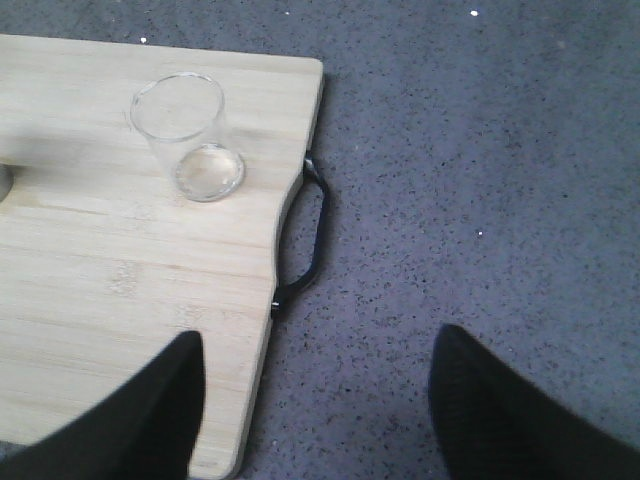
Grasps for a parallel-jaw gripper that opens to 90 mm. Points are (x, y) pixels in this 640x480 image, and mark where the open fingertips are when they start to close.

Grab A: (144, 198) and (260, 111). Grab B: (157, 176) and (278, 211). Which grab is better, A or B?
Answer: A

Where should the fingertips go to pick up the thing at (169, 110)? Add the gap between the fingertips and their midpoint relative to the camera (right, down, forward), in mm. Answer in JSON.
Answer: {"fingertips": [[129, 162], [250, 122]], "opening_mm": 72, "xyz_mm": [-77, -51, 286]}

